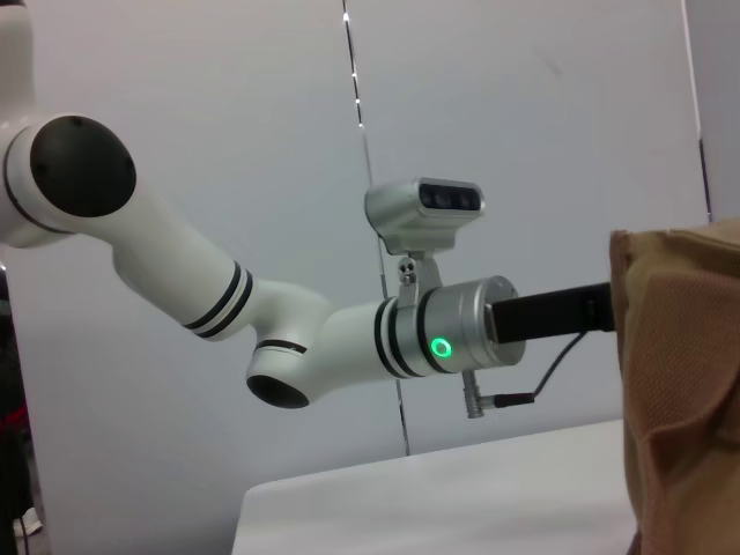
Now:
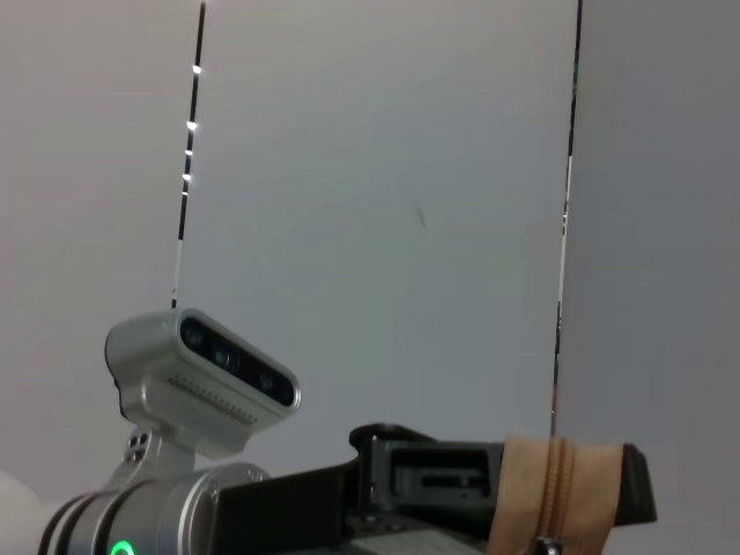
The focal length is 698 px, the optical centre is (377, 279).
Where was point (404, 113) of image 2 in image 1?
out of view
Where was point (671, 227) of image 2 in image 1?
out of view
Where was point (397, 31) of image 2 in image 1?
out of view
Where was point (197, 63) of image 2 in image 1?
out of view
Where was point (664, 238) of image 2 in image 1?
out of view
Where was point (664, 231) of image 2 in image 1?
out of view
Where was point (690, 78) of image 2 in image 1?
out of view
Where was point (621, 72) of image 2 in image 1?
out of view
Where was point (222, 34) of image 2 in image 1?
out of view
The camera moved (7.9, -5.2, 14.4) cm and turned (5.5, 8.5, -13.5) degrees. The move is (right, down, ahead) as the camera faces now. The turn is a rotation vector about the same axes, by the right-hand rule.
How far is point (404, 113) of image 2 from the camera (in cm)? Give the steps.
In image 1: out of view, so can't triangulate
Estimated depth ≈ 76.2 cm
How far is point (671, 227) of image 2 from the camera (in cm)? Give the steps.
In image 1: out of view, so can't triangulate
Estimated depth ≈ 72.1 cm
